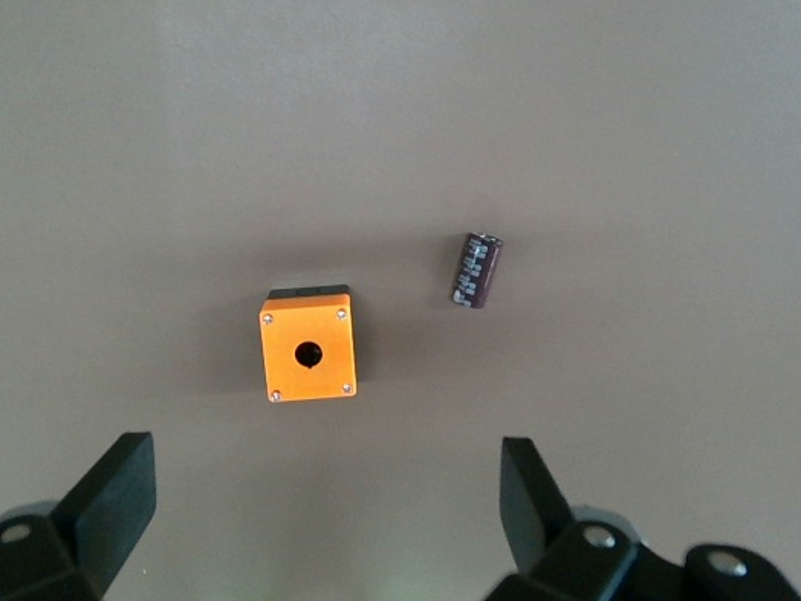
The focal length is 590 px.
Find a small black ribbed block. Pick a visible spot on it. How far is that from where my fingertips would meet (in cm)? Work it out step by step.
Where the fingertips would meet: pixel (333, 451), depth ≈ 16.4 cm
Small black ribbed block: pixel (477, 269), depth ≈ 50.5 cm
Ahead = object depth - fingertip depth = 50.5 - 16.4 = 34.1 cm
Right of the fingertips ≈ 10.1 cm
Down from the fingertips ≈ -3.1 cm
Distance = sqrt(ahead^2 + right^2 + down^2) = sqrt(34.1^2 + 10.1^2 + (-3.1)^2) = 35.7 cm
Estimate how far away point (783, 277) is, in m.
0.545
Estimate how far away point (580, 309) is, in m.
0.542
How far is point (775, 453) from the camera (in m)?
0.580
